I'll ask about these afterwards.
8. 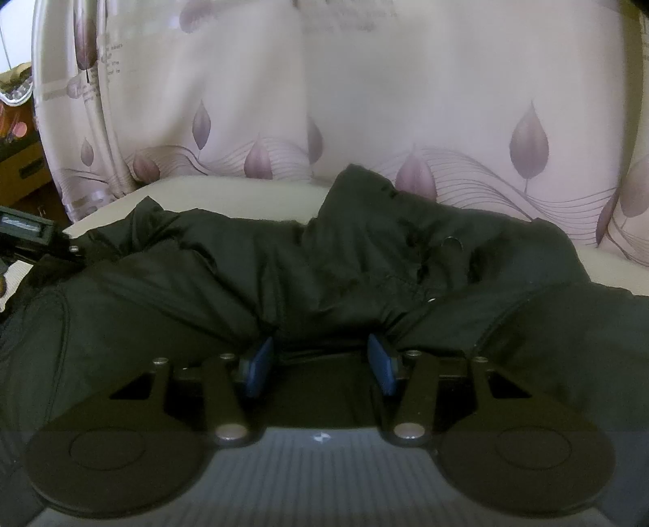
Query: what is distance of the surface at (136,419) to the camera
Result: 2.1 in
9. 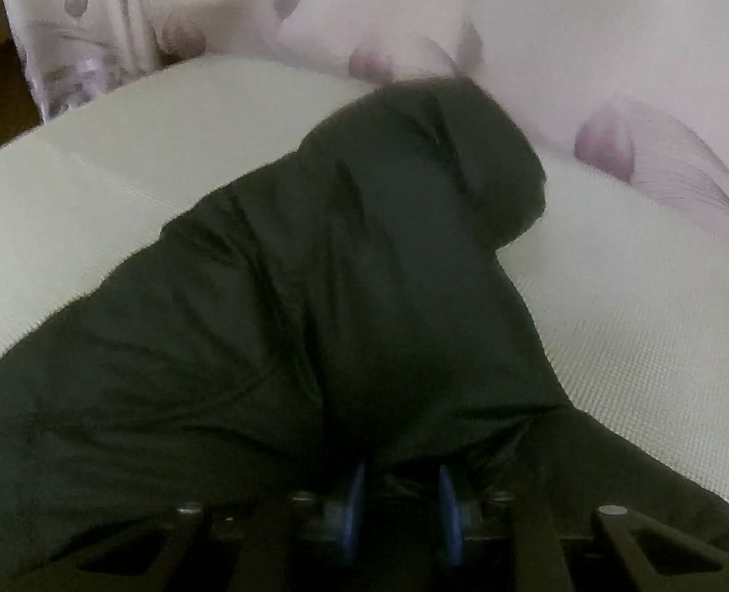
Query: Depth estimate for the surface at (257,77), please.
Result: 22.2 in
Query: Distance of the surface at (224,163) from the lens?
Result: 15.2 in
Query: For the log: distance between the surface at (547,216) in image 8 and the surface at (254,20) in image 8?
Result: 20.3 in
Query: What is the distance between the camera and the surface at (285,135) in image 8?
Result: 16.9 in
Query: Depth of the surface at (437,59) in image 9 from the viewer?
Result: 19.1 in
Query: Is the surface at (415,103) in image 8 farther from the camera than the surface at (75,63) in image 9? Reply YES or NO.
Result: NO
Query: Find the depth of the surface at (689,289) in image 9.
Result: 12.2 in
